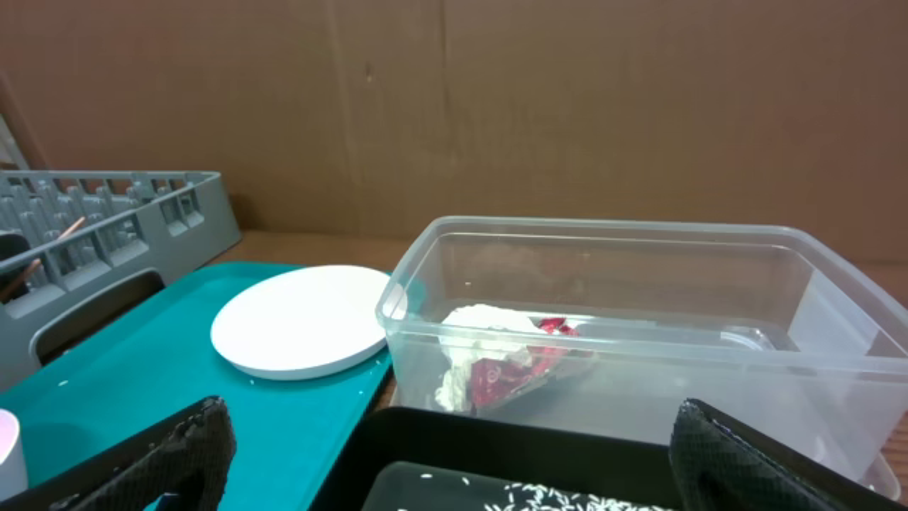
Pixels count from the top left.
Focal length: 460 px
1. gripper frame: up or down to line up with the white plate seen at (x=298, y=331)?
down
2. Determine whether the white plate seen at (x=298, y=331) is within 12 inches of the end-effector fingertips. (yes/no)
no
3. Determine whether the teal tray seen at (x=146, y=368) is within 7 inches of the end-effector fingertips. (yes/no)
no
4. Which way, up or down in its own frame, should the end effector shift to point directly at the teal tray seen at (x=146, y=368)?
down
